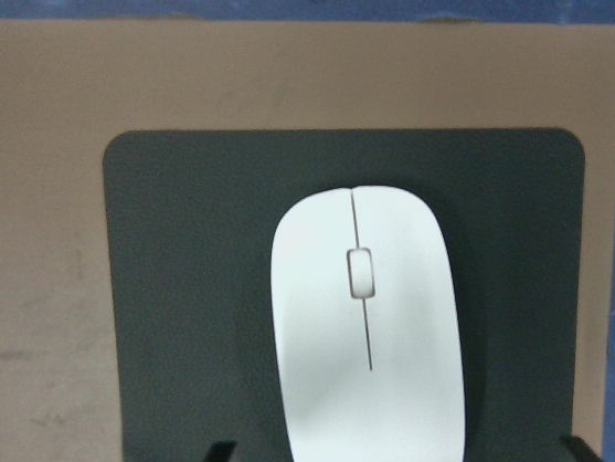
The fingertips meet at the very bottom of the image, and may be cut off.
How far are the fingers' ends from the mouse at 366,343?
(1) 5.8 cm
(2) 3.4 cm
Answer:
2
